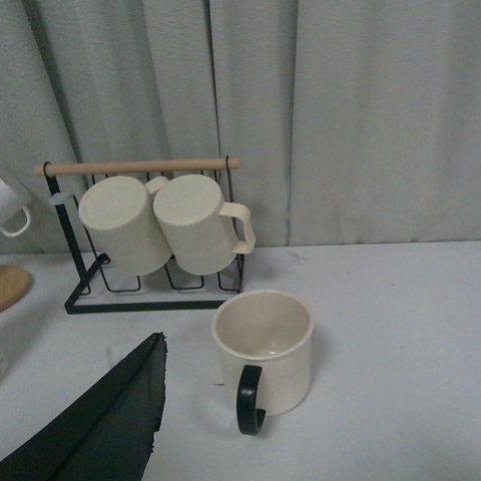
In a nearest-first ordering of the wooden bar and the black C-shaped handle by distance from the camera, would placing the black C-shaped handle first be correct or wrong?
=> correct
Which of the wooden bar or the black C-shaped handle leaves more empty space between itself and the bottom of the image?
=> the wooden bar
Would denying that the wooden bar is to the left of the black C-shaped handle be a mistake?
=> yes
Cutting a taut straight cable from the camera to each object, which object, the black C-shaped handle or the wooden bar, gets the longer cable?
=> the wooden bar
If you traced a finger across the picture starting from its left side, would it hit the wooden bar after the black C-shaped handle?
=> no
Reading the image from its top edge downward, does the wooden bar come before the black C-shaped handle?
=> yes
